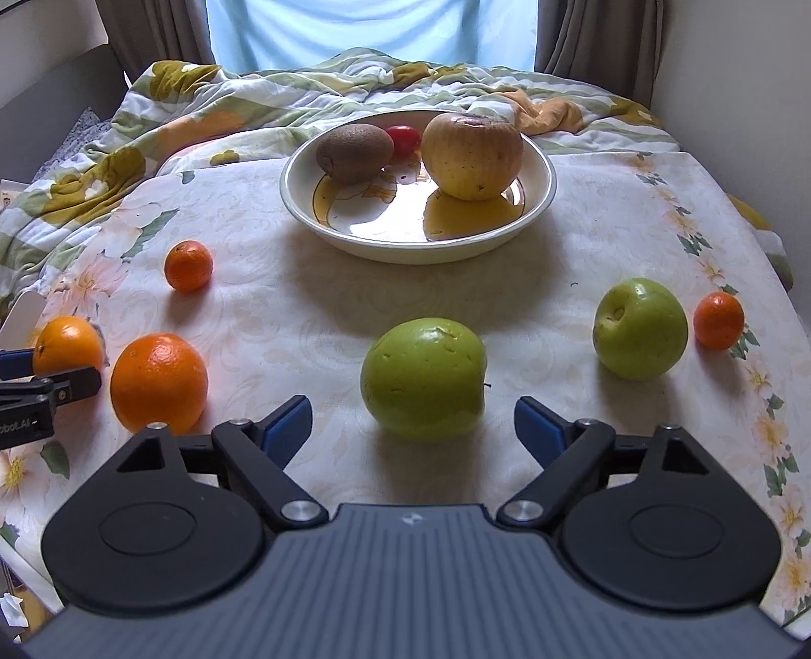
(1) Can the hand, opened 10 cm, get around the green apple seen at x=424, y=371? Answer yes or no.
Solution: yes
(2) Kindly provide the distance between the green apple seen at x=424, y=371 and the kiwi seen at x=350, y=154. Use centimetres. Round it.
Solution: 19 cm
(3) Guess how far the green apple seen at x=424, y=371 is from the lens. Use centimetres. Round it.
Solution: 14 cm
